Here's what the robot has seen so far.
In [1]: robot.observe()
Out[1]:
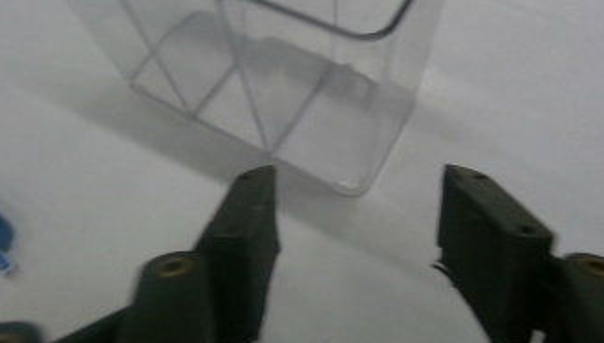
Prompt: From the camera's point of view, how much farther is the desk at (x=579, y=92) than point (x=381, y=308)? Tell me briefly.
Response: 3.2 centimetres behind.

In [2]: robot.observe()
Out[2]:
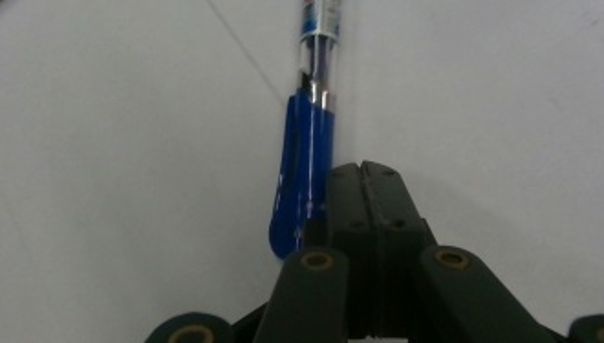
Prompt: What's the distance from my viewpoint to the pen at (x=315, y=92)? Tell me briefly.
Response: 12.0 centimetres from the camera.

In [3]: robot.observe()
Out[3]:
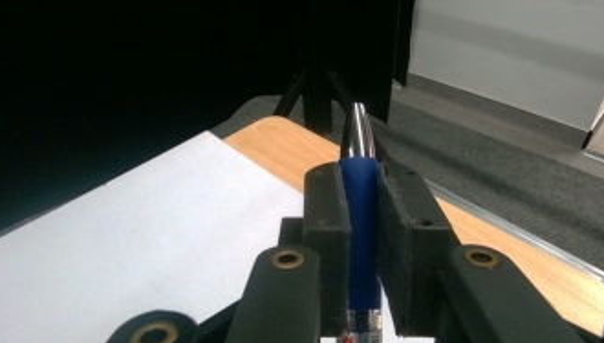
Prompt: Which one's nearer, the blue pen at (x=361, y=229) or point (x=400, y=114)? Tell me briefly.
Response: The blue pen at (x=361, y=229).

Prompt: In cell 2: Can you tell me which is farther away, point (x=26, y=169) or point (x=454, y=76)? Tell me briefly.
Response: The more distant is point (x=26, y=169).

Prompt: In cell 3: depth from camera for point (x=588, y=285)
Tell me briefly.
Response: Roughly 29.9 centimetres from the viewpoint.

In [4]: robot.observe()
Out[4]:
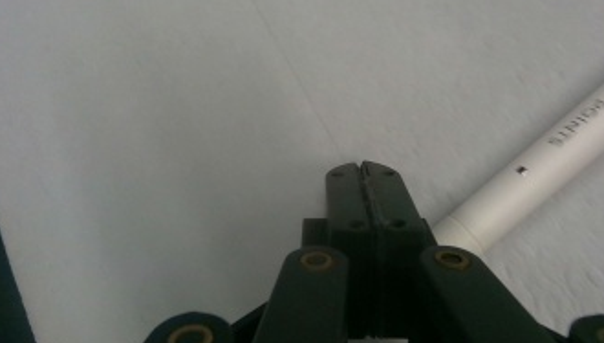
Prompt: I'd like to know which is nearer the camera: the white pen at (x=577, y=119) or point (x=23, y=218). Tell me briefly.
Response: The white pen at (x=577, y=119) sits closer.

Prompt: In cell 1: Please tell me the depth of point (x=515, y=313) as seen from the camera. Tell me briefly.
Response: Maybe 7.0 centimetres.

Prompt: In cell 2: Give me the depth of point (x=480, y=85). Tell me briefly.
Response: About 11.4 centimetres.

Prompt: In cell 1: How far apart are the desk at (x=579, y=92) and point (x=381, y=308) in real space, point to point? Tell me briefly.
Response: They're about 13.2 centimetres apart.

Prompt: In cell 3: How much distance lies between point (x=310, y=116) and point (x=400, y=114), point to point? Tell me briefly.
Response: I get 41.5 centimetres.

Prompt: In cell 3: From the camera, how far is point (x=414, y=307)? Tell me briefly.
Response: Close to 7.5 centimetres.

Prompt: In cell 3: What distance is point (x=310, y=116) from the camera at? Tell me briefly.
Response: I'd say 149.3 centimetres.

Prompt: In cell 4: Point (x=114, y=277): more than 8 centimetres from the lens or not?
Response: yes

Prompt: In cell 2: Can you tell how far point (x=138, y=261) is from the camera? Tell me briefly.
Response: Estimated at 12.2 centimetres.

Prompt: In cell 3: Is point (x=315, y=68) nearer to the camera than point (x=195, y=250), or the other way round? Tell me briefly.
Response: Point (x=195, y=250) is nearer the lens.

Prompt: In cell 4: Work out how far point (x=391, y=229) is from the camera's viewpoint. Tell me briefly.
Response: It's about 7.3 centimetres away.

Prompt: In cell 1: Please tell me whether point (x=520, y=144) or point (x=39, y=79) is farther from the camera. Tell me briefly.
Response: It would be point (x=39, y=79).

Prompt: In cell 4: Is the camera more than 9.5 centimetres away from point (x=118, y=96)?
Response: yes

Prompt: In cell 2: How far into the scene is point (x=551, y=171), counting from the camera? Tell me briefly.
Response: Estimated at 10.5 centimetres.

